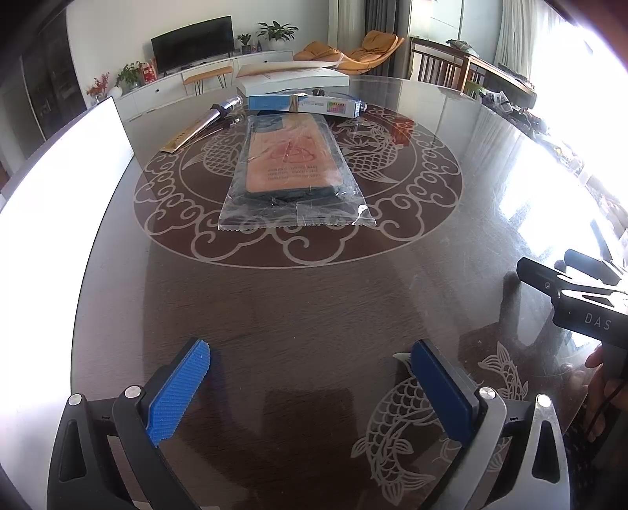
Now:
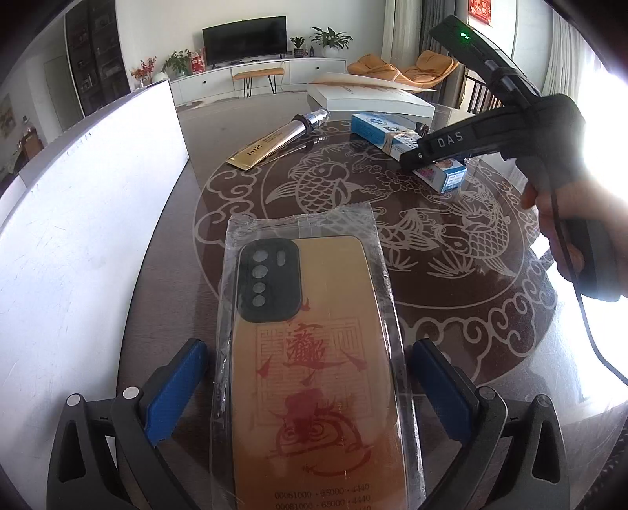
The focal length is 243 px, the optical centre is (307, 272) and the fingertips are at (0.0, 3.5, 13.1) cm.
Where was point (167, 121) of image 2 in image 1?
[113, 132]
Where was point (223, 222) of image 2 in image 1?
[152, 188]
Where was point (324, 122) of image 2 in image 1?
[239, 106]
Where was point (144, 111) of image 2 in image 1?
[93, 127]
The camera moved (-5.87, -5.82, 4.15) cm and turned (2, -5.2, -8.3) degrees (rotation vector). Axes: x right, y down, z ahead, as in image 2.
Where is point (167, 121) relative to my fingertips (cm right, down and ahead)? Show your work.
Same point in image 1: (113, 132)
Lens distortion: too large to triangulate
Depth ≈ 16.2 cm
Right of the camera ≈ -12.9 cm
Down from the camera ≈ -13.9 cm
From the fingertips = (right, down, depth) - fingertips = (-12.9, -13.9, 16.2) - (0.0, 3.5, 13.1) = (-12.9, -17.4, 3.1) cm
Would closing now pinch that exact spot? no
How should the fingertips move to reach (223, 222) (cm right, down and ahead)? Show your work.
Same point in image 1: (152, 188)
Lens distortion: too large to triangulate
Depth ≈ 16.2 cm
Right of the camera ≈ -6.0 cm
Down from the camera ≈ -3.6 cm
From the fingertips = (right, down, depth) - fingertips = (-6.0, -3.6, 16.2) - (0.0, 3.5, 13.1) = (-6.0, -7.1, 3.1) cm
Would closing now pinch that exact spot? no
